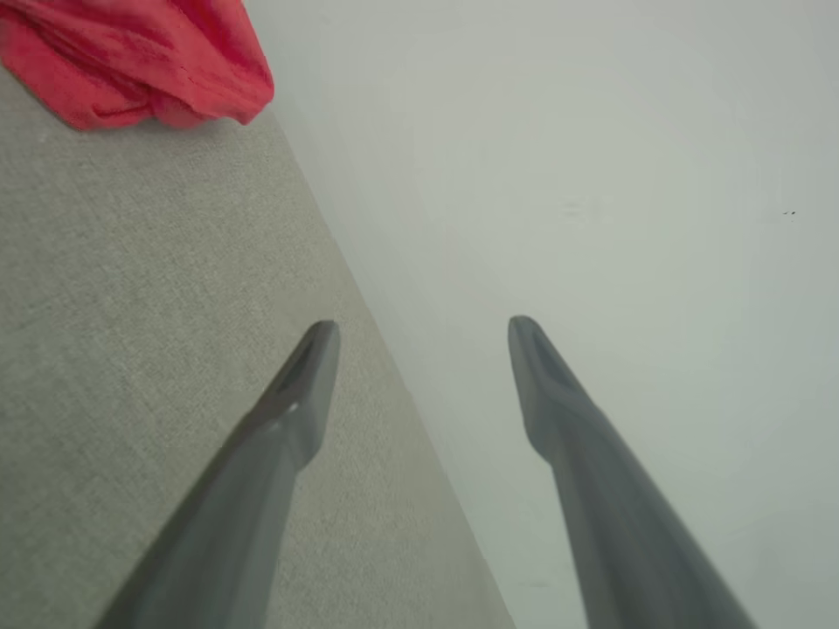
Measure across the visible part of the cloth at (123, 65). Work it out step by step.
True size ≈ 11.9 cm
Edges: (3, 65), (266, 65)
Apparent size = 266 - 3 = 263 px
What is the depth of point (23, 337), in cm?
13.7
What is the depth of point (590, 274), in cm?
59.9
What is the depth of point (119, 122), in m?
0.189
